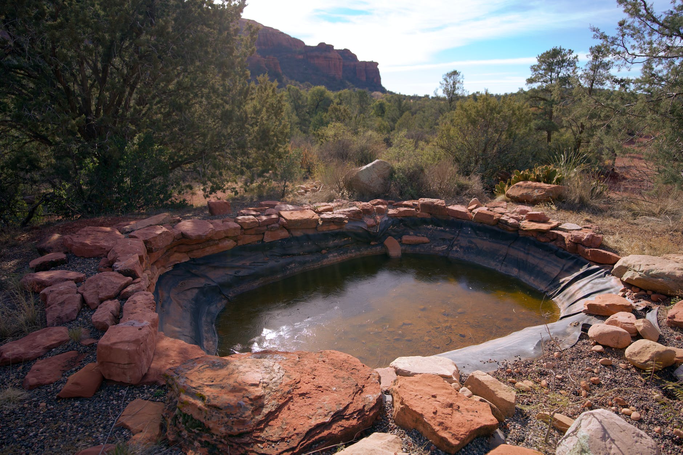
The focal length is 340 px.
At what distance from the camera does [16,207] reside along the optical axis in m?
5.26

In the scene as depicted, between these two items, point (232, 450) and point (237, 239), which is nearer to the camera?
point (232, 450)

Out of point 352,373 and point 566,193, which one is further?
point 566,193

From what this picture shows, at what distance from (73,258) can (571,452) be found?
5.02 m

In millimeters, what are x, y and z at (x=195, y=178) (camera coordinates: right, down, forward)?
(-3024, -1012, 7164)

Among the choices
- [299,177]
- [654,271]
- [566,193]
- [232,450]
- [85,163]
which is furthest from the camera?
[299,177]

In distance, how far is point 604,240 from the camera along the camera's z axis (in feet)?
17.4

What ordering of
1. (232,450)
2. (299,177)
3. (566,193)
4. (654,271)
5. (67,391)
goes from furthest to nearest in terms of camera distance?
(299,177) > (566,193) > (654,271) > (67,391) > (232,450)

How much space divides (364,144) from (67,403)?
31.7ft

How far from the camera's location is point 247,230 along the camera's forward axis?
590cm

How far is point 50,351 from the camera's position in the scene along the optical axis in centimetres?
271

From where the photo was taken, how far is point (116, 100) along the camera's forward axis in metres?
6.37

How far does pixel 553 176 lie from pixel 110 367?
8.53 meters

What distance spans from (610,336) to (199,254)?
524cm

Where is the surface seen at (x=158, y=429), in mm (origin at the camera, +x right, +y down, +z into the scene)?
(-1097, 1209, 2066)

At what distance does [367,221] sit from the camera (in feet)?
23.0

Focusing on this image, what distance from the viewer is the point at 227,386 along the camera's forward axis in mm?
2168

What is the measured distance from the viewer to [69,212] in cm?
569

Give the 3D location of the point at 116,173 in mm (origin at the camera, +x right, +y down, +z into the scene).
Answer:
(-3816, -918, 5844)

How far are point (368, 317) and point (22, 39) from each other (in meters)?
6.09

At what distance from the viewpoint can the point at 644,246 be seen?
4992 millimetres

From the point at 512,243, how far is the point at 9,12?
27.3ft

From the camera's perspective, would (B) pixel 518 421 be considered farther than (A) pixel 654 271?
No
